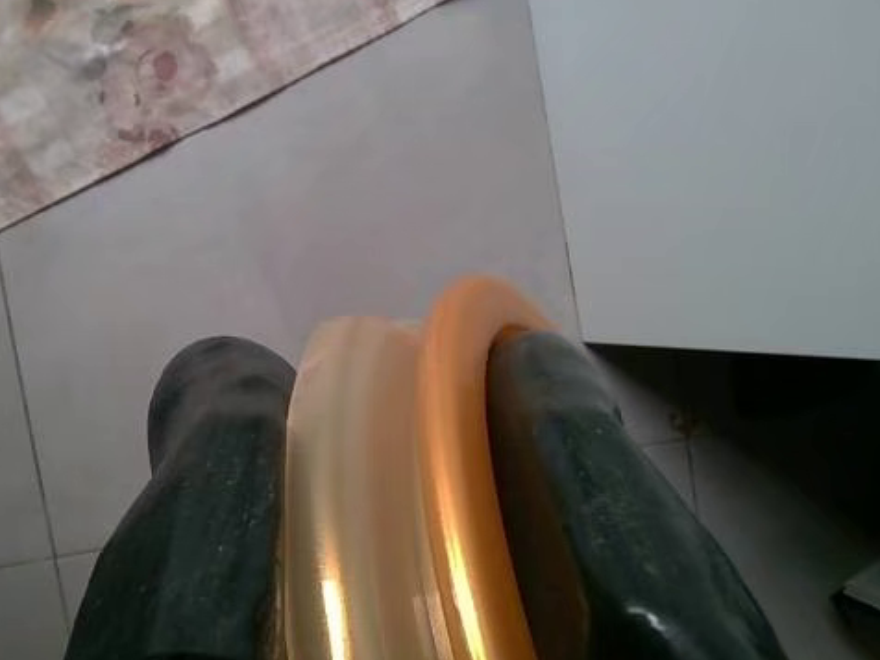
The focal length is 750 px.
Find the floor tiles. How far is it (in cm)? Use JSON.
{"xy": [268, 215], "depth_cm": 65.1}
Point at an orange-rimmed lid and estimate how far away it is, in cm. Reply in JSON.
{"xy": [455, 513], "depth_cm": 7.0}
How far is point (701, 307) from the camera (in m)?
0.488
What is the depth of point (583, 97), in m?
0.600
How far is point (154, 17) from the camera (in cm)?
63.3
